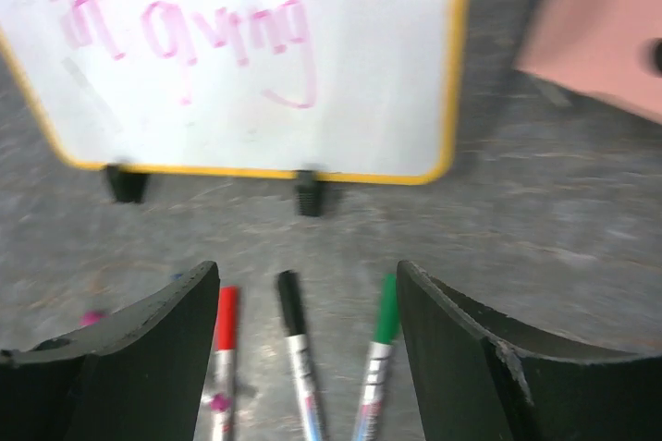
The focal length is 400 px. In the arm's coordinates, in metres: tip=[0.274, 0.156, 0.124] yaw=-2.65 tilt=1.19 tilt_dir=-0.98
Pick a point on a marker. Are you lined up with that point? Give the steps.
Marker: at (288, 288)
Where the gripper would land, going straight down: (357, 300)
Error right in the picture ~ -0.043 m
Error up in the picture ~ 0.008 m
Picture right, in the arm's axes = (cos(yaw), sin(yaw)) = (cos(-2.65), sin(-2.65)) = (-0.882, -0.472)
Picture up, in the arm's axes = (-sin(yaw), cos(yaw)) = (0.472, -0.882)
Move = error right * picture right + error up * picture up = -0.043 * (-0.882, -0.472) + 0.008 * (0.472, -0.882) = (0.042, 0.013) m
Goal = tip + move = (0.274, 0.156) + (0.042, 0.013) = (0.316, 0.169) m
Distance to move = sqrt(0.042**2 + 0.013**2) = 0.044 m
Lined up (within 0.02 m)? 0.044 >= 0.02, so no
